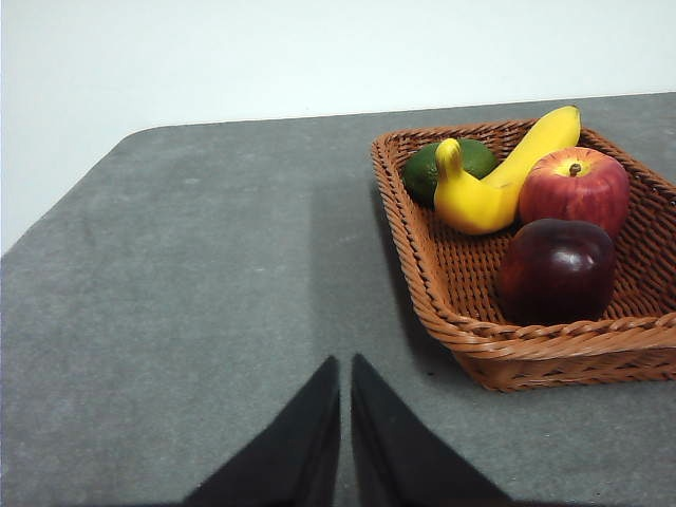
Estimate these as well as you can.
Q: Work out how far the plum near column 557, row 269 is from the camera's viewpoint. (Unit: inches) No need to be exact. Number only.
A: 10
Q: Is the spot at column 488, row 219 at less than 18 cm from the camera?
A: no
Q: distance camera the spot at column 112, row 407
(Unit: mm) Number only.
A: 267
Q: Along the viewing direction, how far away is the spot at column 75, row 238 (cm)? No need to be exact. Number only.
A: 43
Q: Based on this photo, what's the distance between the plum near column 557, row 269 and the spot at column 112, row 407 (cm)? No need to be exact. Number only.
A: 25
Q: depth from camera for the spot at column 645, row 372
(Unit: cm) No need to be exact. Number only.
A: 25
